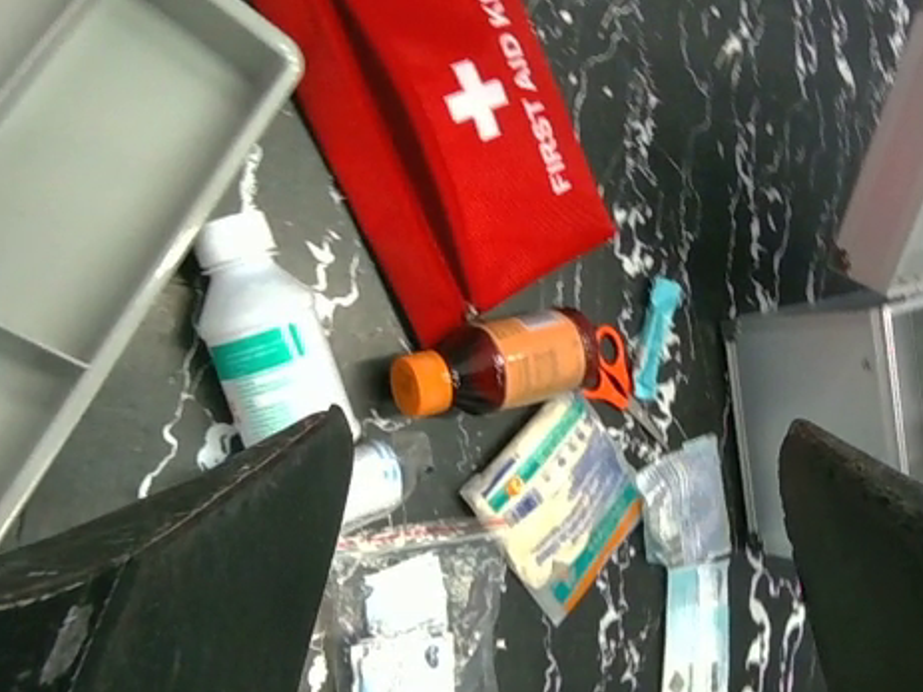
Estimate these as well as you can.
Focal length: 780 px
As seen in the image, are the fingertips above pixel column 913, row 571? Yes.
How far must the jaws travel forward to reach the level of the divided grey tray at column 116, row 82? About 18.5 cm.
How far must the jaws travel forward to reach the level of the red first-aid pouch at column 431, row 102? About 22.2 cm.
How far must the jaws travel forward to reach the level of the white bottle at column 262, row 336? About 10.4 cm.
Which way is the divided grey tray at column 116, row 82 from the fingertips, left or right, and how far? 17.6 cm left.
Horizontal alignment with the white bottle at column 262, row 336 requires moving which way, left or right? Left.
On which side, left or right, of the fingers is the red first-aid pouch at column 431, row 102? Left.
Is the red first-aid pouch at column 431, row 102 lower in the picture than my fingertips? No.
